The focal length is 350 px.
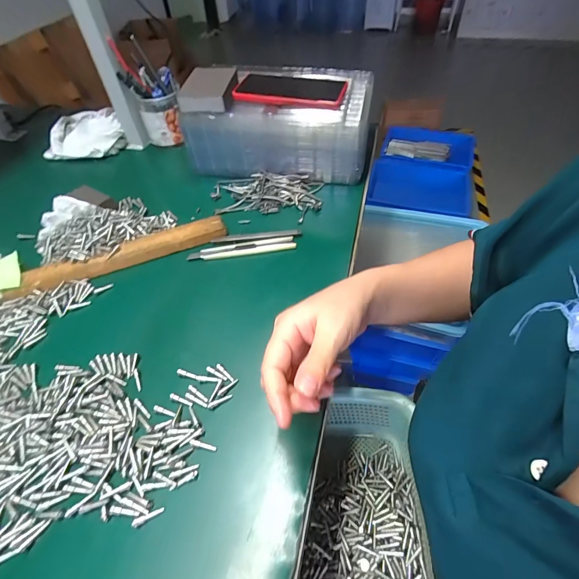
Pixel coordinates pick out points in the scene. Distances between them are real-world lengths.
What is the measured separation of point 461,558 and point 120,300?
1.341ft

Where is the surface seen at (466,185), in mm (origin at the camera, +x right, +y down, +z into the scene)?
(727, -425, 1444)

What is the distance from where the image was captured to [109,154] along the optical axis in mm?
646

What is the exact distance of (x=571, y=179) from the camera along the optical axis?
23.3 centimetres

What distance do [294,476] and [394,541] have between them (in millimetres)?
168

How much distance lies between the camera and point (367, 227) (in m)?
0.874

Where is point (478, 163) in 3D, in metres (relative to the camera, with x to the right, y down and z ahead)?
(0.974, -0.649, 1.816)

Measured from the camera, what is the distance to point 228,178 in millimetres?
581

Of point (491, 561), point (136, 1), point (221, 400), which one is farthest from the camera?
point (136, 1)

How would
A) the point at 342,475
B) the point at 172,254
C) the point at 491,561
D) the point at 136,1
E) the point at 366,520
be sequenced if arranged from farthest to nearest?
the point at 136,1 > the point at 172,254 > the point at 342,475 > the point at 366,520 > the point at 491,561

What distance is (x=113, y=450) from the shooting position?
12.28 inches

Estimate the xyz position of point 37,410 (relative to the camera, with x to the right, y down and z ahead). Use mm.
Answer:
(-244, 117, 340)

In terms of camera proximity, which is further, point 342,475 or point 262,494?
point 342,475

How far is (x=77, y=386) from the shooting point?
1.156ft

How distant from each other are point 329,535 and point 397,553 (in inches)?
2.79

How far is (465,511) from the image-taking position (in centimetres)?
20.5

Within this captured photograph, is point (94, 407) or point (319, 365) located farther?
point (94, 407)

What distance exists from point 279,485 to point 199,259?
288 mm

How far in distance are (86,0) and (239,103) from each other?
0.237 meters

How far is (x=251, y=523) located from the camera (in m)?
0.275

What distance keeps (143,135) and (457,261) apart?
1.879 feet

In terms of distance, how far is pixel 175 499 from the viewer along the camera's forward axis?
0.943ft

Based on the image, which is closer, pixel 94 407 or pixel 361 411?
pixel 94 407
